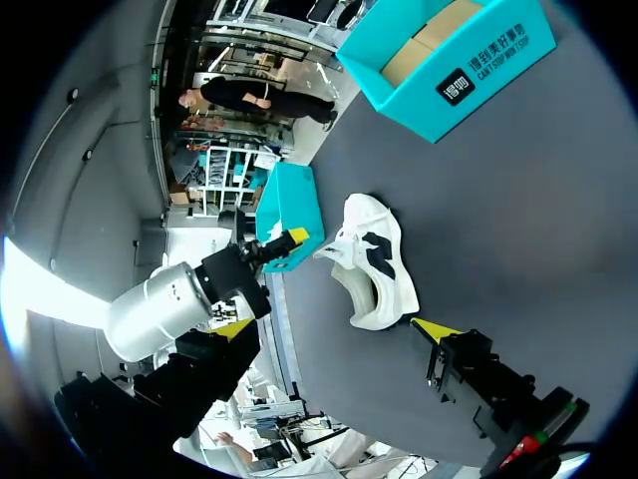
depth reading for the surface at column 227, row 155: 2.9 metres
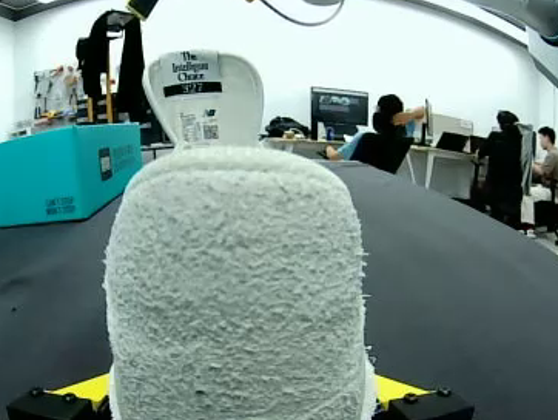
depth reading for the surface at column 14, row 91: 2.6 metres
